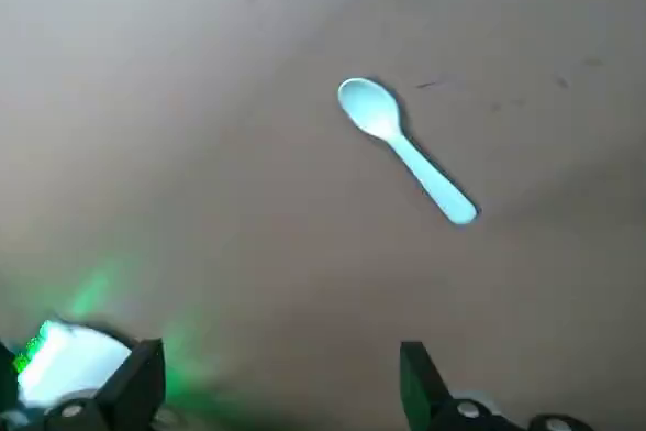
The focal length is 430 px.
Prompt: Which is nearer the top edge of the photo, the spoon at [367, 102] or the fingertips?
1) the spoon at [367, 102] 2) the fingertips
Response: 1

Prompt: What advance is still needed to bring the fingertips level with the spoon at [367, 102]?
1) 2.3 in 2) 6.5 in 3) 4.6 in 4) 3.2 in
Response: 2

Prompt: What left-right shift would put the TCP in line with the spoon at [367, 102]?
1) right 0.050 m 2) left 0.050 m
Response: 1

